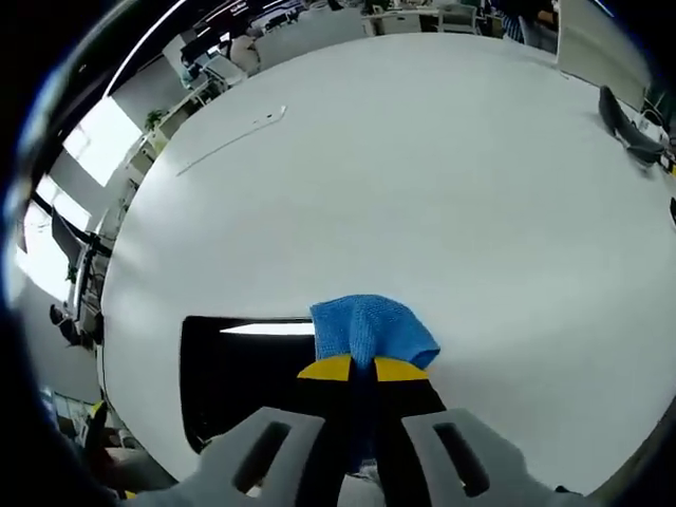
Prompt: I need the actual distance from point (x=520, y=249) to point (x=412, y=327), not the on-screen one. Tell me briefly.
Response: About 110 mm.

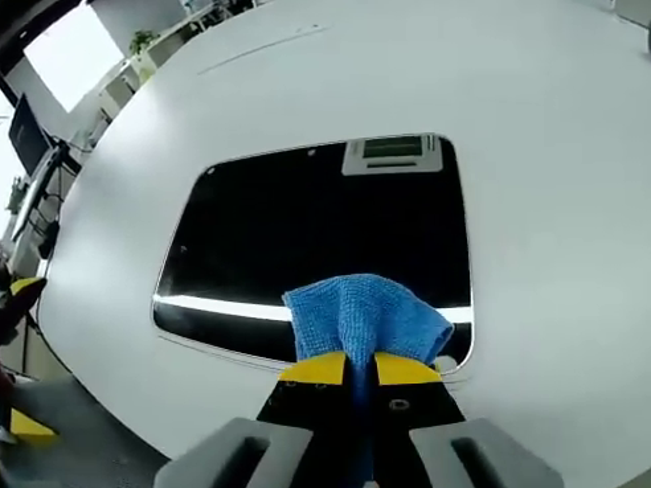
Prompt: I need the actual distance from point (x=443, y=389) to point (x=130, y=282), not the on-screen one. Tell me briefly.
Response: About 277 mm.

